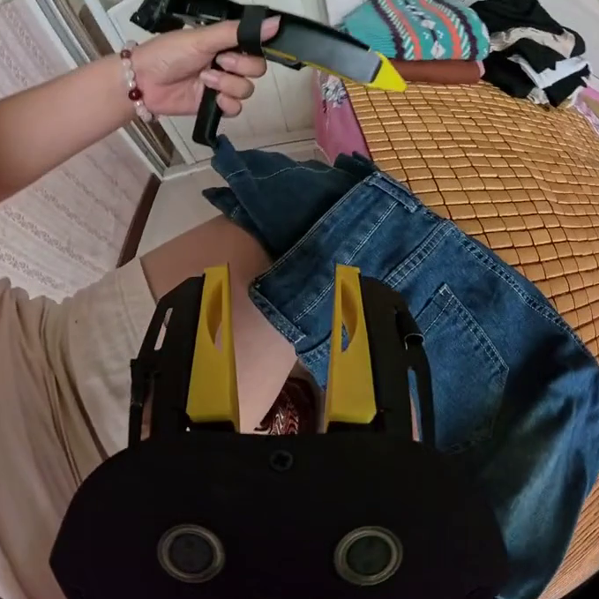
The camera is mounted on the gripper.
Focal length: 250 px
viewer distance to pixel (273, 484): 4.5 cm
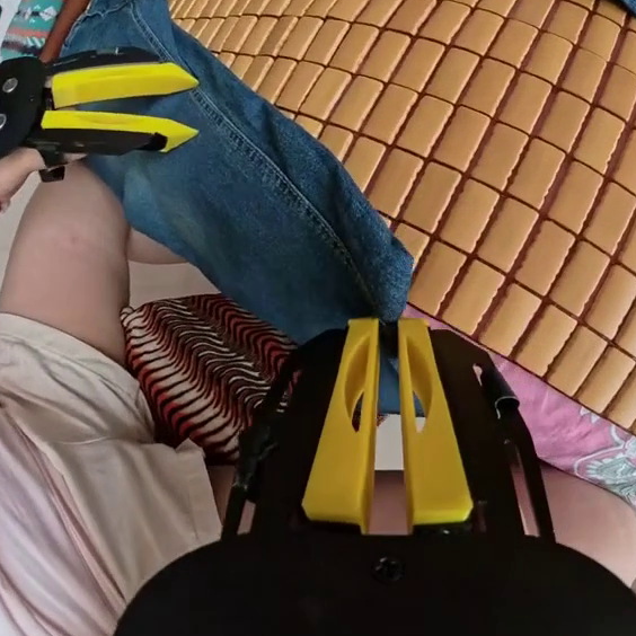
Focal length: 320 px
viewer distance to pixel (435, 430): 7.0 cm
